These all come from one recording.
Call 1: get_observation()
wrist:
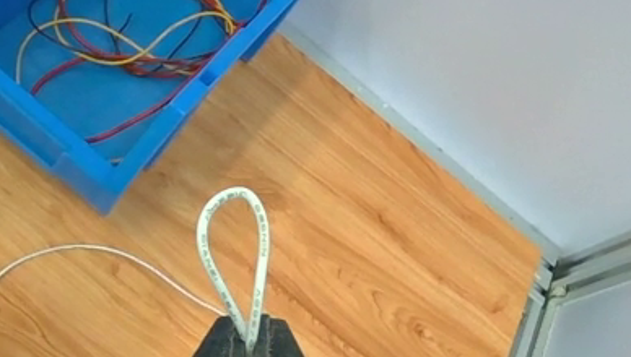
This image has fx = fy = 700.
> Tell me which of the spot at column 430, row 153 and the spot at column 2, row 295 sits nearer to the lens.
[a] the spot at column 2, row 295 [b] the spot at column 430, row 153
[a]
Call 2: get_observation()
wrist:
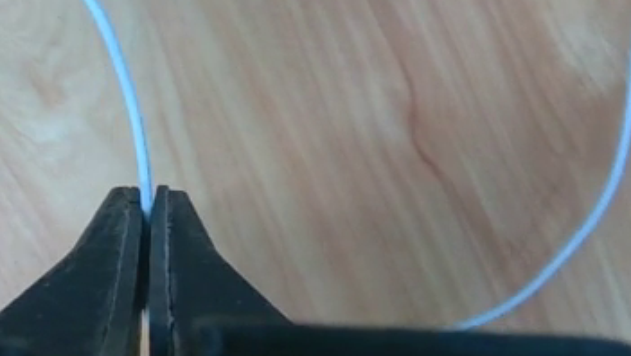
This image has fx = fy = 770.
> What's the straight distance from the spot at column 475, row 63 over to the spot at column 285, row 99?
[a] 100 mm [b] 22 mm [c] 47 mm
[c]
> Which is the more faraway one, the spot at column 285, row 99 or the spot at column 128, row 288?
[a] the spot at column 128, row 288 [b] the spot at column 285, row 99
[b]
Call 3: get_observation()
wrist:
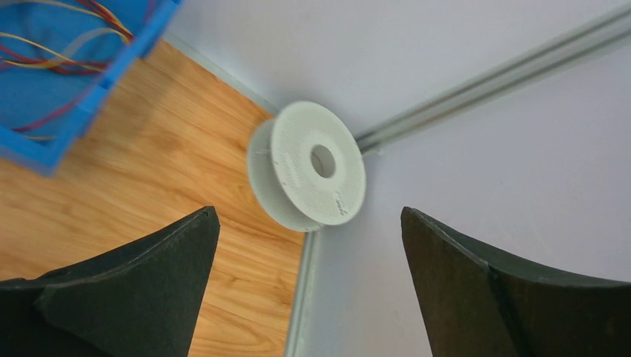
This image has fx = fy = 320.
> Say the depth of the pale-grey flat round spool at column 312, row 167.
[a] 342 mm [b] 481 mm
[b]
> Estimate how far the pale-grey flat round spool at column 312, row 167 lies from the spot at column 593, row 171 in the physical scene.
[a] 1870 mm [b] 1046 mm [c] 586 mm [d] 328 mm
[d]
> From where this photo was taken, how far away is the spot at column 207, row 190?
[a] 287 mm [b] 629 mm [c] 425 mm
[c]
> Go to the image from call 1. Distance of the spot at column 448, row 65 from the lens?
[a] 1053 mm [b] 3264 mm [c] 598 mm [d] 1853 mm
[c]
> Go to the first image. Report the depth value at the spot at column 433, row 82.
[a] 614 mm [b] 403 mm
[a]
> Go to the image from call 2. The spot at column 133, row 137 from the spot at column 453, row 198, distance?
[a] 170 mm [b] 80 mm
[b]
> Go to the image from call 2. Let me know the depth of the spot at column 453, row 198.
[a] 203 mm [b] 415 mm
[a]
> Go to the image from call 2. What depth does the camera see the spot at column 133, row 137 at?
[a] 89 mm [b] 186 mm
[b]
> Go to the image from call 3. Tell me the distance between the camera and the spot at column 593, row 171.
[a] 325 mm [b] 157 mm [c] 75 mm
[a]
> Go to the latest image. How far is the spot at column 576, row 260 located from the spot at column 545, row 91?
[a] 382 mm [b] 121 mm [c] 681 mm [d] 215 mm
[d]
